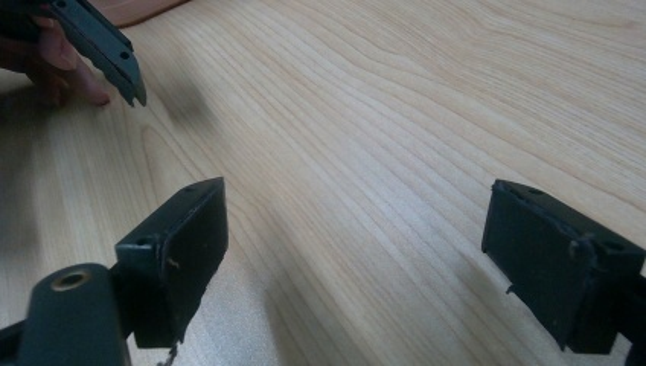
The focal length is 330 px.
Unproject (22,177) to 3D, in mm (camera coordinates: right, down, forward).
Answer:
(-149, -2, 164)

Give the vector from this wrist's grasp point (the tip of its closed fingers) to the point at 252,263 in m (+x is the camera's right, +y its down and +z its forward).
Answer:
(-0.034, 0.023, 0.008)

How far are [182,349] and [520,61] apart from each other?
189 mm

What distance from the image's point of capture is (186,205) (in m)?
0.072

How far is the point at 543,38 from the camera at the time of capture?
0.550ft

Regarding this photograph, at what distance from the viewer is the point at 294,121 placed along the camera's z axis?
0.158m

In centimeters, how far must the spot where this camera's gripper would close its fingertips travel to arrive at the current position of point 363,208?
1.6

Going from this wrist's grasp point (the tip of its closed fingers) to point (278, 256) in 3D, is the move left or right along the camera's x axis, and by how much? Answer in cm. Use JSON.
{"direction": "left", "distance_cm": 2.5}

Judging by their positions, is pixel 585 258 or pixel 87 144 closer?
pixel 585 258

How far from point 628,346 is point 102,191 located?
0.629 feet

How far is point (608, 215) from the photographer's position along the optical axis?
4.37 inches

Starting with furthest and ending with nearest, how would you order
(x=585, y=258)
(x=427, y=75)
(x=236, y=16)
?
1. (x=236, y=16)
2. (x=427, y=75)
3. (x=585, y=258)

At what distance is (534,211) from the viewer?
7.3 centimetres

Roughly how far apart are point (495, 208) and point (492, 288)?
32 millimetres

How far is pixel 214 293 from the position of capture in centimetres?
11.6

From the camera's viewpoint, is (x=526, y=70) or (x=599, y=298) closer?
(x=599, y=298)

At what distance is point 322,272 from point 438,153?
2.67 inches

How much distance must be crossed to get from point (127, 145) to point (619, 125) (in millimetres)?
220

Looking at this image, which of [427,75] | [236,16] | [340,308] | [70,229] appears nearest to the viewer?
[340,308]

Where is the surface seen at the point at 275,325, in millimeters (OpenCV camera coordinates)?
(-15, 46, 107)

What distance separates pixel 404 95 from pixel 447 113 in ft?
0.074

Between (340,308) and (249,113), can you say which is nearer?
(340,308)

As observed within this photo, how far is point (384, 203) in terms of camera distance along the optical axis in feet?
0.414

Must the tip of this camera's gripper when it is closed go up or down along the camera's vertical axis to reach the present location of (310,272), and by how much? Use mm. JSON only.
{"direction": "down", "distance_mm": 25}

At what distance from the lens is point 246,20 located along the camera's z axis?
0.220m

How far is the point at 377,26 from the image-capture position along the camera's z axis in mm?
194

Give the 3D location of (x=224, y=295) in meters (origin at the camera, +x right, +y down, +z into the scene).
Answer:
(-0.034, 0.039, 0.115)
